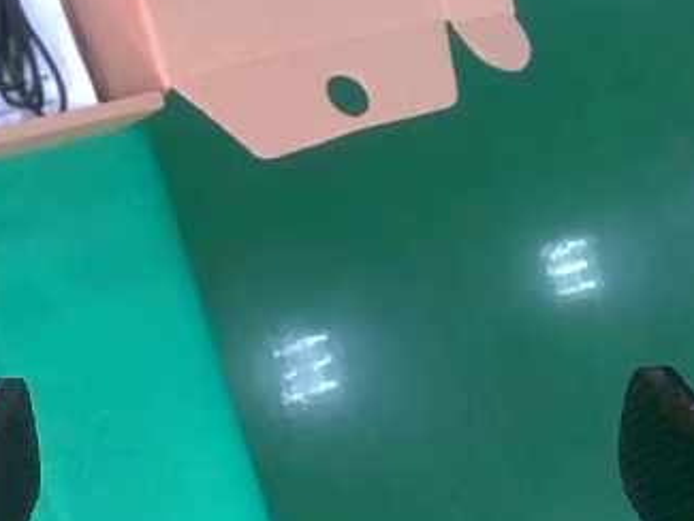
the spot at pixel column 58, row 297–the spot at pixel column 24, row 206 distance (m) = 0.04
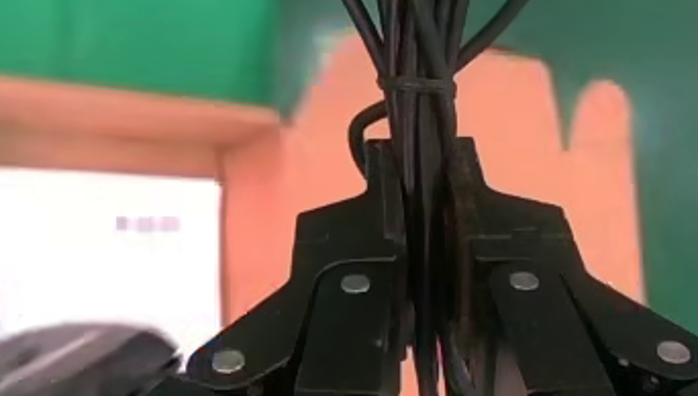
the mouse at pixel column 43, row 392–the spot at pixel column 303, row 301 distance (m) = 0.30
